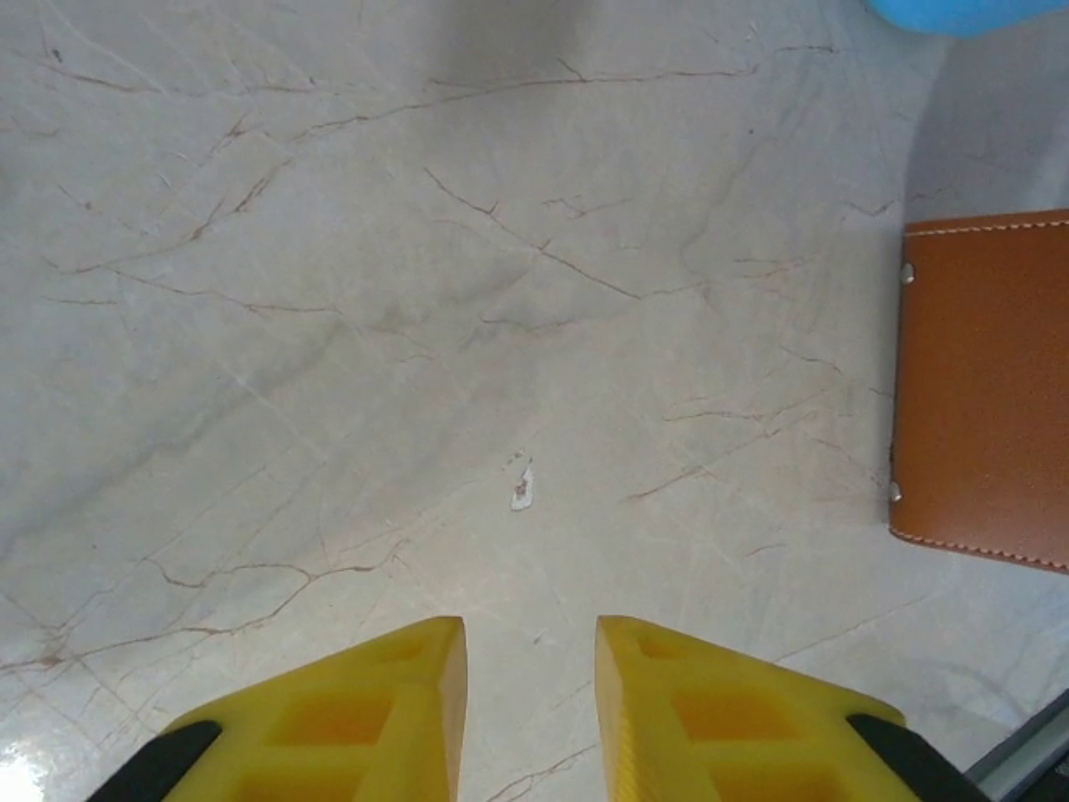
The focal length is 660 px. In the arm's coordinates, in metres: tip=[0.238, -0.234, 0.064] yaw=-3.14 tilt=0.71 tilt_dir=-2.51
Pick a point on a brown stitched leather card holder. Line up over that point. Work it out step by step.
Brown stitched leather card holder: pixel (981, 396)
Where the gripper would land: (394, 568)
Offset right in the picture ~ 0.179 m
Offset up in the picture ~ 0.031 m
Picture right, in the arm's axes = (cos(yaw), sin(yaw)) = (cos(-3.14), sin(-3.14)) = (-1.000, -0.002)
Picture up, in the arm's axes = (-sin(yaw), cos(yaw)) = (0.002, -1.000)
Move = offset right * picture right + offset up * picture up = 0.179 * (-1.000, -0.002) + 0.031 * (0.002, -1.000) = (-0.179, -0.031) m
New position = tip + move = (0.238, -0.234) + (-0.179, -0.031) = (0.059, -0.265) m
Length of the move = sqrt((-0.179)**2 + (-0.031)**2) = 0.182 m
Lined up to begin with (within 0.02 m)? 0.182 >= 0.02, so no
